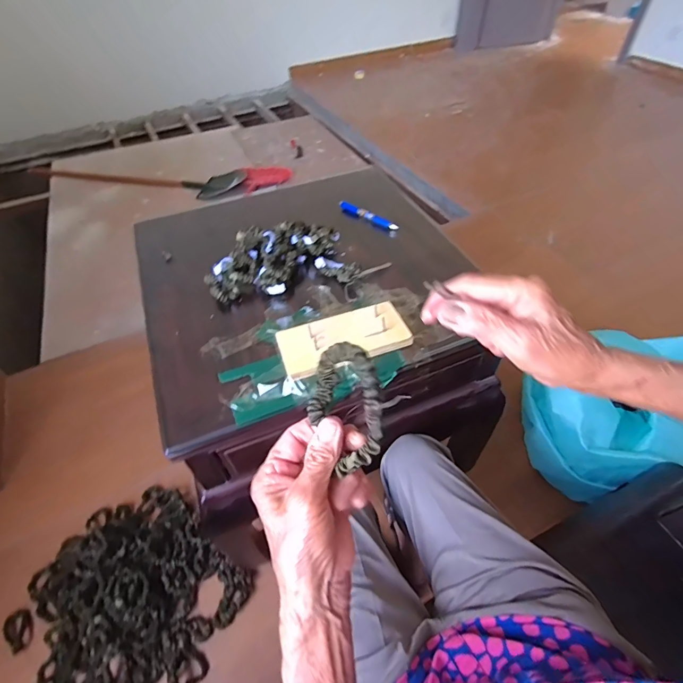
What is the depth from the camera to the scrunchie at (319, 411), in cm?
27.2
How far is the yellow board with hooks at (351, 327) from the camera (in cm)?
57.3
